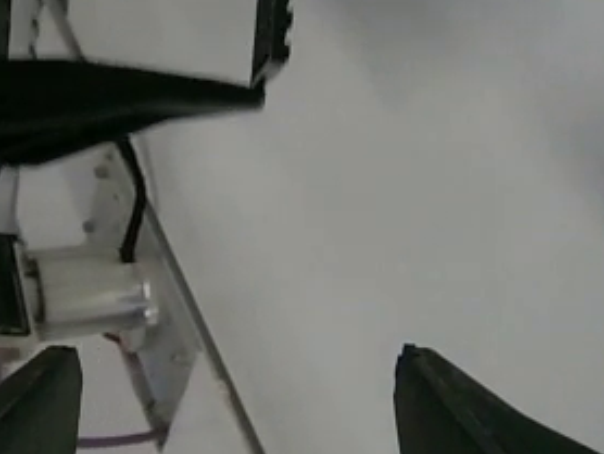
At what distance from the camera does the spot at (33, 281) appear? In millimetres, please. Approx. 565 millimetres
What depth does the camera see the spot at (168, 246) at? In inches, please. Approx. 22.9 inches
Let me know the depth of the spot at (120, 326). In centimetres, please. Approx. 60.3 centimetres
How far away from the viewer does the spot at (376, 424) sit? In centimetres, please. Approx. 38.5 centimetres
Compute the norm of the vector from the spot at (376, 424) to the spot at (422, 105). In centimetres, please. Approx. 14.5 centimetres
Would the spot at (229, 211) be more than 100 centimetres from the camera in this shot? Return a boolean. False
